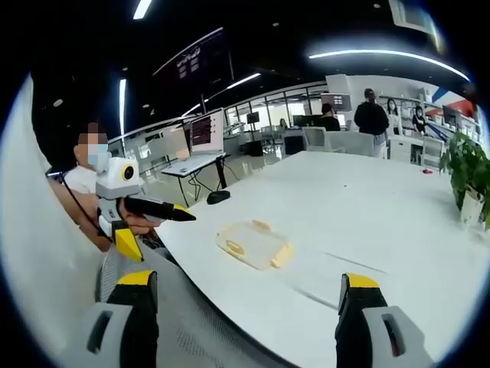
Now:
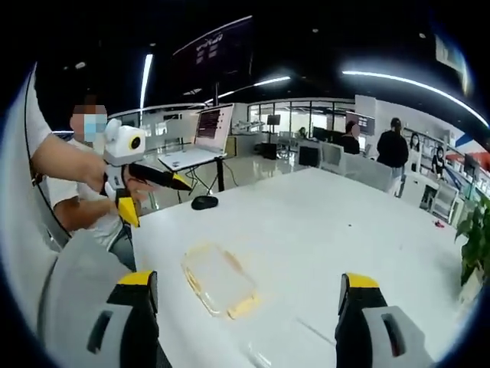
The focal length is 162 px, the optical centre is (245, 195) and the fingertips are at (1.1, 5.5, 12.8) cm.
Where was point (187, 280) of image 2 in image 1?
[227, 253]
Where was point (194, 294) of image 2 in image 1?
[237, 261]
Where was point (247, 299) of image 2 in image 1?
[283, 247]
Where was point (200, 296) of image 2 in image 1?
[244, 259]
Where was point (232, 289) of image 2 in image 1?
[268, 246]
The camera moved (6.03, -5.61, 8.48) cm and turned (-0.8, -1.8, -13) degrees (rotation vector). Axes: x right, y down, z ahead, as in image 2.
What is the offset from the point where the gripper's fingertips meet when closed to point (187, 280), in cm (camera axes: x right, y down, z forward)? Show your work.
Same point in image 1: (227, 253)
Lens distortion: too large to triangulate
Depth ≈ 28.3 cm
Right of the camera ≈ -12.1 cm
Down from the camera ≈ 17.6 cm
From the fingertips = (right, down, depth) - fingertips = (-12.1, 17.6, 28.3) - (1.1, 5.5, 12.8) = (-13.2, 12.1, 15.5) cm
Between the fingers? no
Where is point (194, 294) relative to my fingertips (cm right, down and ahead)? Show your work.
Same point in image 1: (237, 261)
Lens distortion: too large to triangulate
Depth ≈ 25.5 cm
Right of the camera ≈ -9.9 cm
Down from the camera ≈ 19.0 cm
From the fingertips = (right, down, depth) - fingertips = (-9.9, 19.0, 25.5) - (1.1, 5.5, 12.8) = (-11.0, 13.5, 12.7) cm
Between the fingers? no
